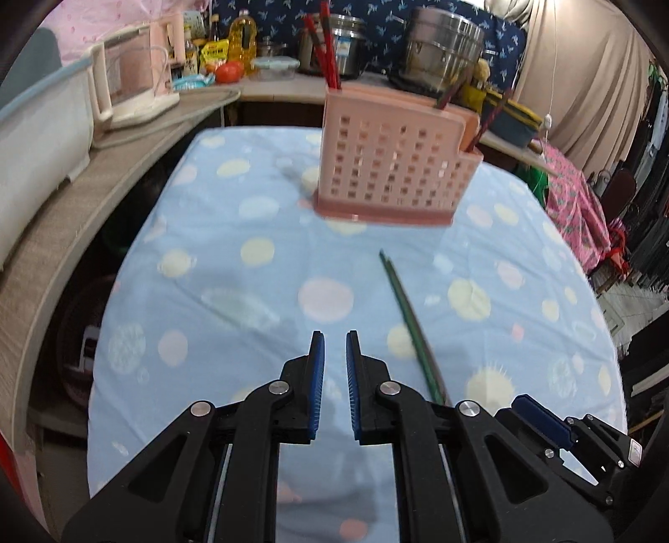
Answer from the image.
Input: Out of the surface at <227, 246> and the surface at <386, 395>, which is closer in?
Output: The surface at <386, 395>.
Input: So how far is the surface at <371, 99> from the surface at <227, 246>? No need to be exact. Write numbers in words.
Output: Twenty centimetres.
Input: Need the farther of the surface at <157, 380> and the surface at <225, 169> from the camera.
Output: The surface at <225, 169>.
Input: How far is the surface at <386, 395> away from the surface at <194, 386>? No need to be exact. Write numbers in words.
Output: Sixteen centimetres.
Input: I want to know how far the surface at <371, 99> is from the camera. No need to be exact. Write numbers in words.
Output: Nineteen centimetres.
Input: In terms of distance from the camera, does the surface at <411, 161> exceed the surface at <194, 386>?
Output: Yes.
